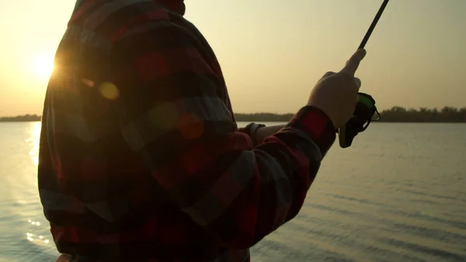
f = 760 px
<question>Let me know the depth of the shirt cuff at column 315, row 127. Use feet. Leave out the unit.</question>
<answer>3.9</answer>
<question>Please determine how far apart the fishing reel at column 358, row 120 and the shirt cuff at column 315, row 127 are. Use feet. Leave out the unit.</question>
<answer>1.0</answer>
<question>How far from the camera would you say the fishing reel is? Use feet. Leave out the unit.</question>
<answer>4.8</answer>
